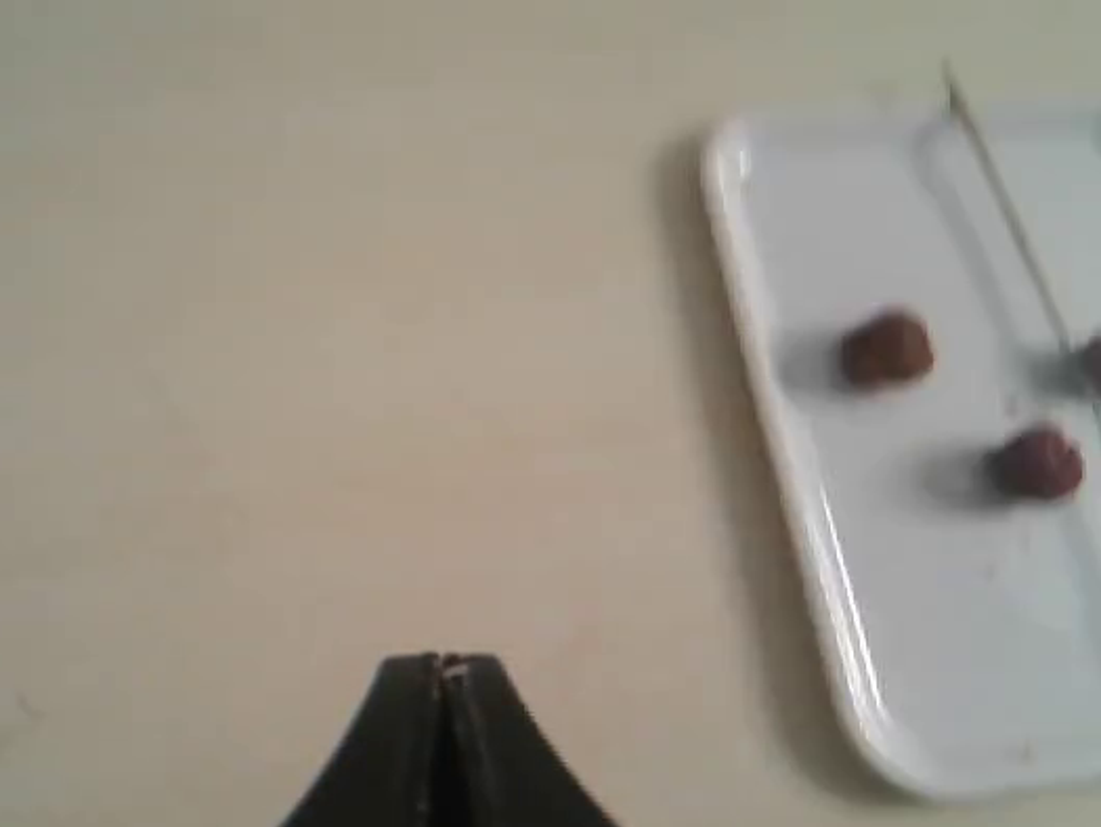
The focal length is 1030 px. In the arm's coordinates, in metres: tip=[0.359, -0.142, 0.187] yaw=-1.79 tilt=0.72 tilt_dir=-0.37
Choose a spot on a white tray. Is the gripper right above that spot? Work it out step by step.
White tray: at (959, 603)
Spot straight below the gripper: (347, 796)
Error right in the picture ≈ 0.198 m
Error up in the picture ≈ 0.062 m
Picture right, in the arm's axes = (cos(yaw), sin(yaw)) = (cos(-1.79), sin(-1.79)) = (-0.217, -0.976)
Picture up, in the arm's axes = (-sin(yaw), cos(yaw)) = (0.976, -0.217)
Move = error right × picture right + error up × picture up = 0.198 × (-0.217, -0.976) + 0.062 × (0.976, -0.217) = (0.018, -0.207) m
New position = tip + move = (0.359, -0.142) + (0.018, -0.207) = (0.377, -0.349) m
Length of the move = √(0.018² + (-0.207)²) = 0.208 m
Lined up (within 0.02 m)? 0.208 ≥ 0.02, so no
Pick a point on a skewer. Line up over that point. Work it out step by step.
Skewer: at (963, 110)
Spot straight below the gripper: (347, 796)
Error right in the picture ≈ 0.253 m
Error up in the picture ≈ 0.279 m
Picture right, in the arm's axes = (cos(yaw), sin(yaw)) = (cos(-1.79), sin(-1.79)) = (-0.217, -0.976)
Picture up, in the arm's axes = (-sin(yaw), cos(yaw)) = (0.976, -0.217)
Move = error right × picture right + error up × picture up = 0.253 × (-0.217, -0.976) + 0.279 × (0.976, -0.217) = (0.217, -0.307) m
New position = tip + move = (0.359, -0.142) + (0.217, -0.307) = (0.576, -0.449) m
Length of the move = √(0.217² + (-0.307)²) = 0.376 m
Lined up before the move (within 0.02 m)? 0.376 ≥ 0.02, so no
